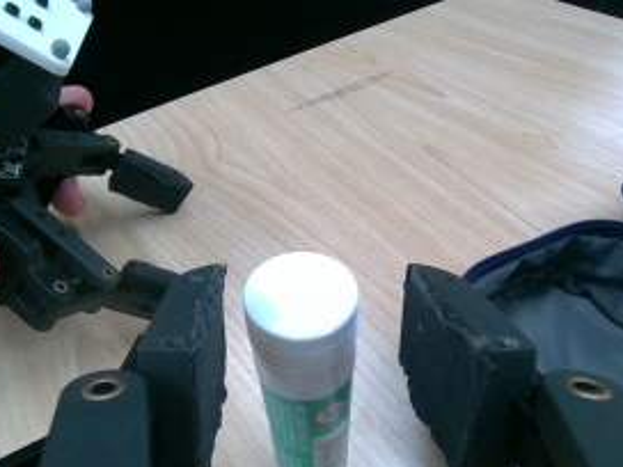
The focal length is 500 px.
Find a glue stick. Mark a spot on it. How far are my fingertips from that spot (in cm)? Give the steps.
Where the fingertips would meet: at (312, 303), depth ≈ 11.2 cm
Glue stick: at (305, 378), depth ≈ 9.3 cm
Forward = object depth - fingertip depth = 9.3 - 11.2 = -1.9 cm
Right of the fingertips ≈ -0.3 cm
Down from the fingertips ≈ 1.3 cm
Total distance = sqrt(forward^2 + right^2 + down^2) = sqrt((-1.9)^2 + (-0.3)^2 + 1.3^2) = 2.3 cm
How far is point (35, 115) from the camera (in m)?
0.177
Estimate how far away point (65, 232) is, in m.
0.190
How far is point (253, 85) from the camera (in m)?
0.379
